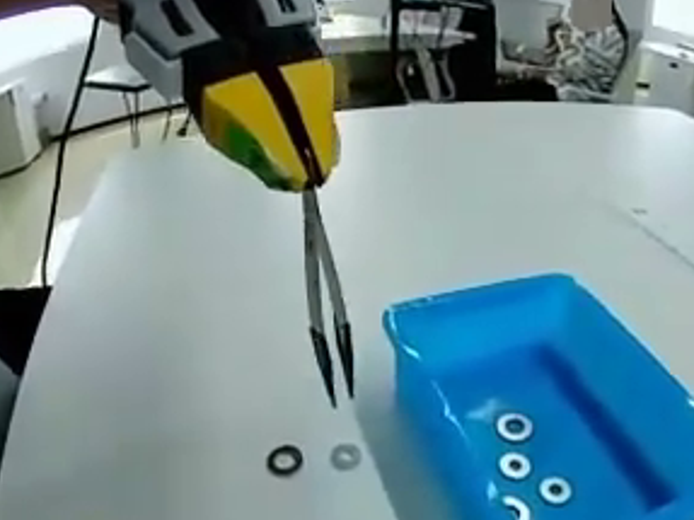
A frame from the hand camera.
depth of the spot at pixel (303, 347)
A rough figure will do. About 33 cm
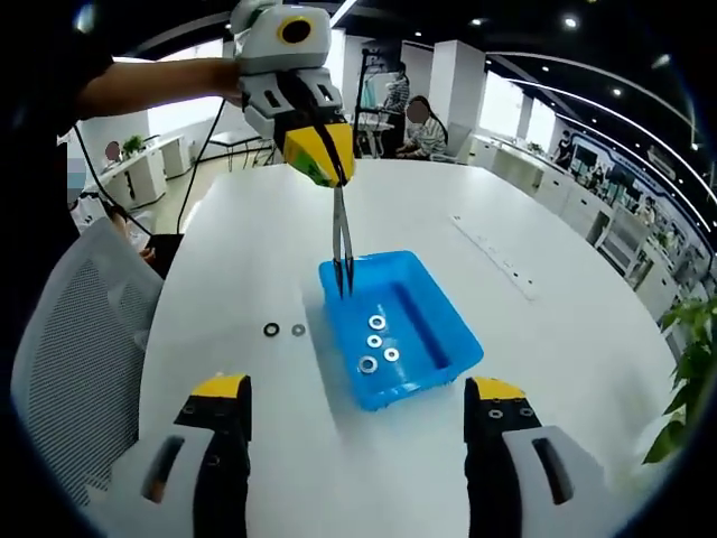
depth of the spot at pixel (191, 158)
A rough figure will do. About 316 cm
